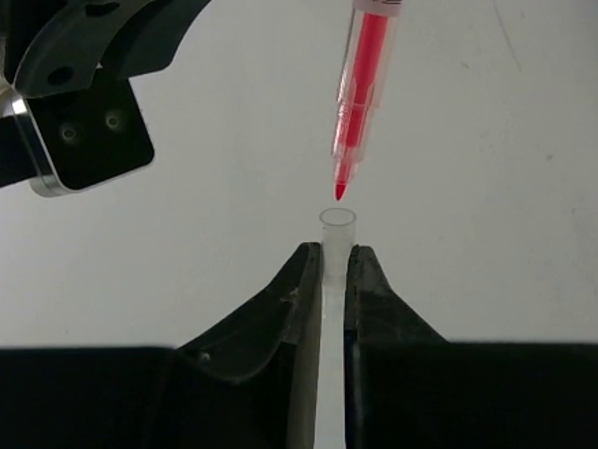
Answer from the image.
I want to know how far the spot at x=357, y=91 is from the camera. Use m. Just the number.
0.108
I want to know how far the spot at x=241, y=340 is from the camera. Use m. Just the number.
0.085
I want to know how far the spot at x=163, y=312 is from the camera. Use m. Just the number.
0.823
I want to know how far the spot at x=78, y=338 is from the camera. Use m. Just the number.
0.863
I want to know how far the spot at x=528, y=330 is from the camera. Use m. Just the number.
0.644
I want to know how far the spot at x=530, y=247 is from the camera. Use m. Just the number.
0.663
